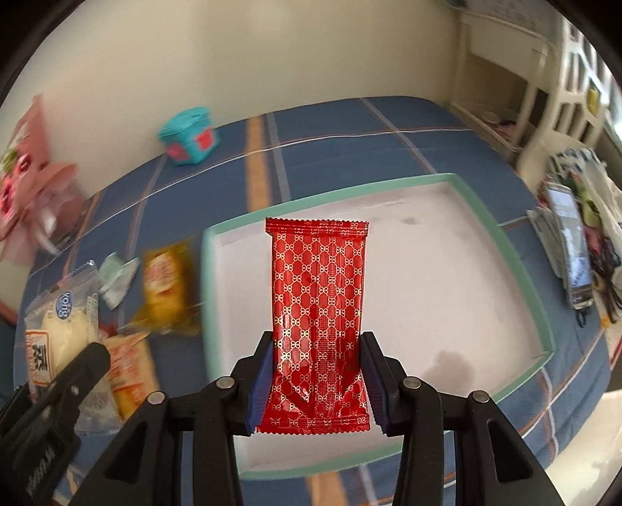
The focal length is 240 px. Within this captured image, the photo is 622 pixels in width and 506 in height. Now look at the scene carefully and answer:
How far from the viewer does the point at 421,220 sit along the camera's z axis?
24.0 cm

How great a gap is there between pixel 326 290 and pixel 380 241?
0.429ft

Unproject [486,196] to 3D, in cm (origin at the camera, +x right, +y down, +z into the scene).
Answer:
(23.7, -10.7, 25.6)

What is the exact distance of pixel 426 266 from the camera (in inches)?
8.41

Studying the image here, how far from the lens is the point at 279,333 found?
115 mm

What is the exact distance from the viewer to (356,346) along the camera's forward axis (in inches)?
4.60

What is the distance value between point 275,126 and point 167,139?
194mm

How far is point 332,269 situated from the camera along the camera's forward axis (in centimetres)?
12.5

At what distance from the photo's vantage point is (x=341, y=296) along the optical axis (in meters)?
0.123

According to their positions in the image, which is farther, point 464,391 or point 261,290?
point 261,290

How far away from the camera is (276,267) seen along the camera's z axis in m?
0.122

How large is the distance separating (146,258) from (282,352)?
0.195 meters

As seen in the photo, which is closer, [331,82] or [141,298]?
[141,298]

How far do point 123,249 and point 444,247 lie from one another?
0.422m

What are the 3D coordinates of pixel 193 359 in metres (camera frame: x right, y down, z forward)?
(-0.114, 0.079, 0.194)

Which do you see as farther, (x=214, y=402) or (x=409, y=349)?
(x=409, y=349)

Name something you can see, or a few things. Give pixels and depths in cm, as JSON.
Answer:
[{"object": "bed", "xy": [331, 132], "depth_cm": 33.8}, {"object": "tray", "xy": [502, 249], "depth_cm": 19.5}, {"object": "red wrapper", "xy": [318, 311], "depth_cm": 11.9}]

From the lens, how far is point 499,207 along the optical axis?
246mm
